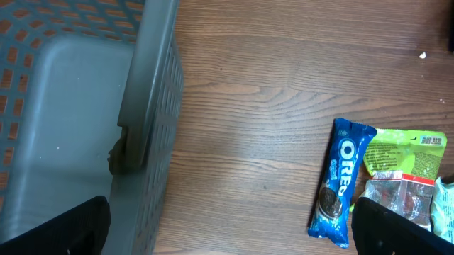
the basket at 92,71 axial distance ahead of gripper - 31 centimeters
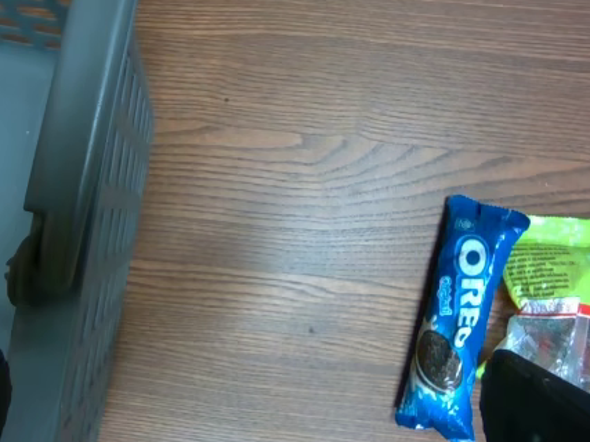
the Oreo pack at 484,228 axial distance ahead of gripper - 25 centimeters
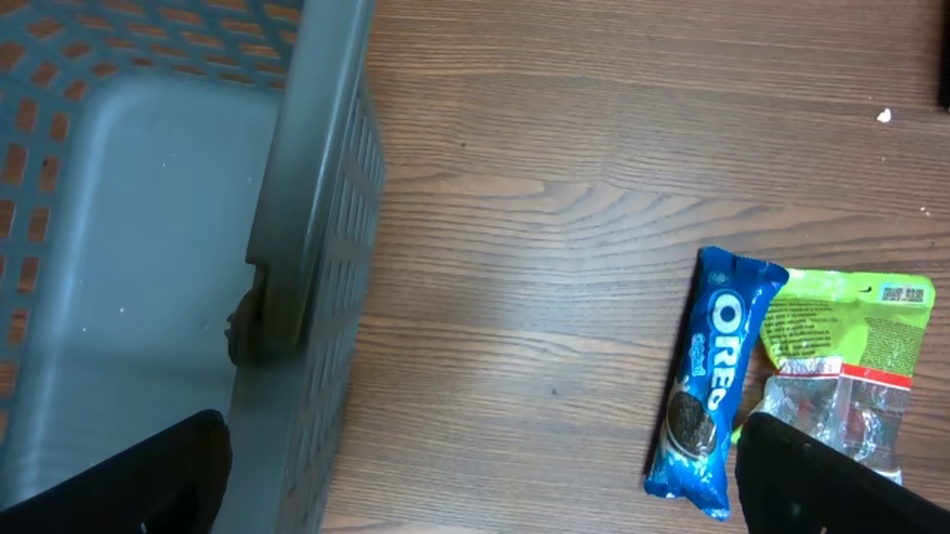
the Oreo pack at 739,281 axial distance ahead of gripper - 25 centimeters
